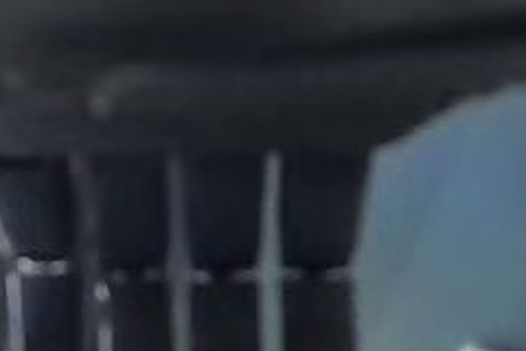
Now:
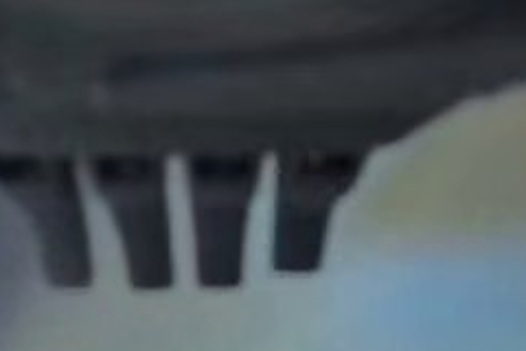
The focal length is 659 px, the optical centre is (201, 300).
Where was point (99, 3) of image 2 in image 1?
on the gripper
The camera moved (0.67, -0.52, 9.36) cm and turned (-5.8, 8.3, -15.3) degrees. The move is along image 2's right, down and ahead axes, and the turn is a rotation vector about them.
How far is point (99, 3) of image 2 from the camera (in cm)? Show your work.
Same point in image 1: it moves with the camera, so can't triangulate
Estimated depth ≈ 5.8 cm
